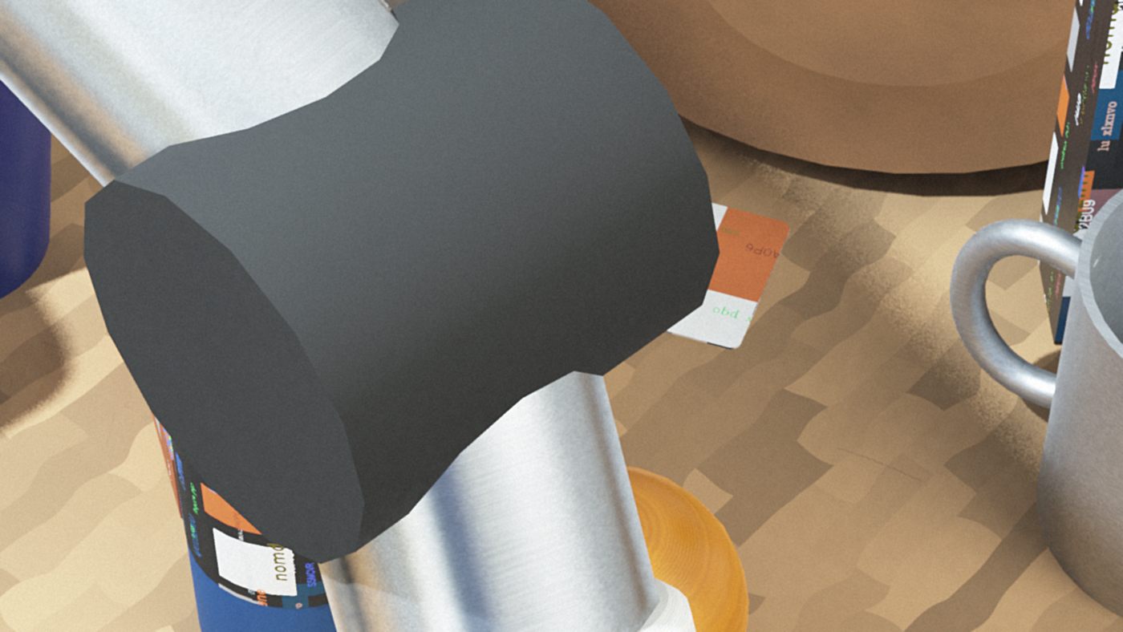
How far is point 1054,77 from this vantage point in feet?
3.130

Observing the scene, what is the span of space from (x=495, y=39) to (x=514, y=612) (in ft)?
0.310

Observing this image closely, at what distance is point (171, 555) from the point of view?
840mm

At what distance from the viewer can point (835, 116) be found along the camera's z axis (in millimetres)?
938

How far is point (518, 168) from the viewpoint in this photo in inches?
19.30

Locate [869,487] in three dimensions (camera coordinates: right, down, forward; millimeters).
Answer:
(86, 48, 855)

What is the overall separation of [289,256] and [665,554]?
0.300 metres

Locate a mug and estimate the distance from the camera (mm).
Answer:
[1072,395], 798 mm

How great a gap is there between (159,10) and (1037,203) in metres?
0.484

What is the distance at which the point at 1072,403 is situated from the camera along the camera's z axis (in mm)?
799

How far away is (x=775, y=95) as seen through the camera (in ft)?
3.102

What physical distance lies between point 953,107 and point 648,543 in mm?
244

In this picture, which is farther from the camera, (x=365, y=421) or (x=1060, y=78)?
(x=1060, y=78)

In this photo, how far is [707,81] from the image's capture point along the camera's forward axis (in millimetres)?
947

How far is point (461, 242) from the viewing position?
483 millimetres

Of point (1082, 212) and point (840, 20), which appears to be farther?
point (840, 20)

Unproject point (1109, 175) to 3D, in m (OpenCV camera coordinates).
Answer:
(0.151, -0.039, 0.838)

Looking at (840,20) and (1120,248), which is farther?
(840,20)
